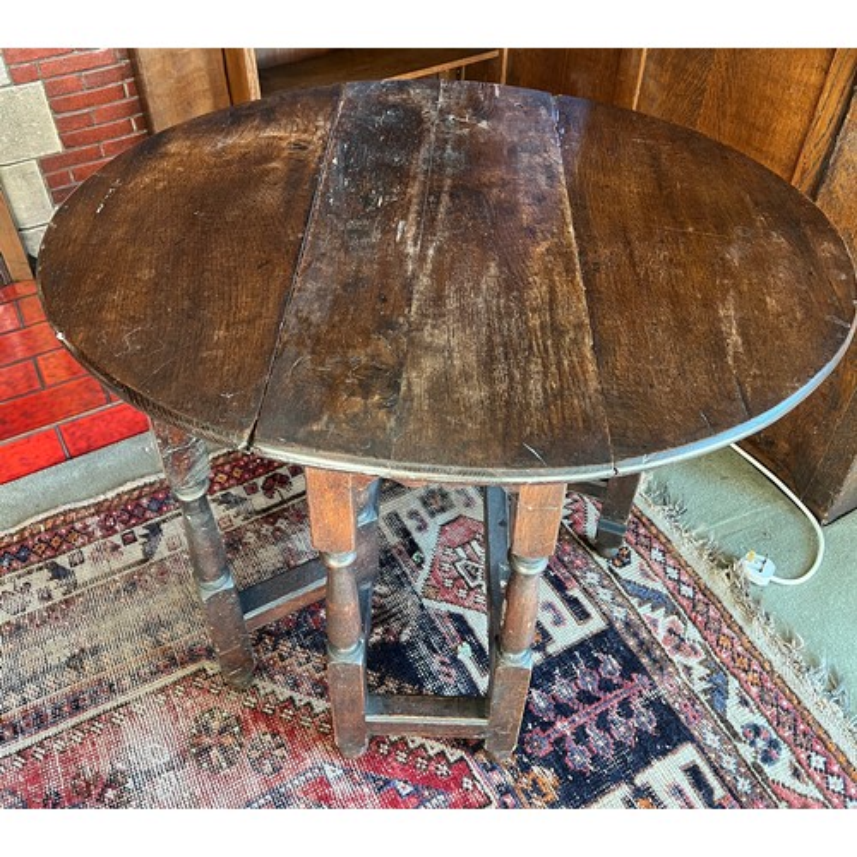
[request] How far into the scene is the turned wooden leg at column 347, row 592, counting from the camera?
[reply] around 2.23 m
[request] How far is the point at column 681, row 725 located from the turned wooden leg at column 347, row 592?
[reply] around 0.82 m
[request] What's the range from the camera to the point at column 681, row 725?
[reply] around 2.61 m
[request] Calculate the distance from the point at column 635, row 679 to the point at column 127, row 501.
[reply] around 1.25 m
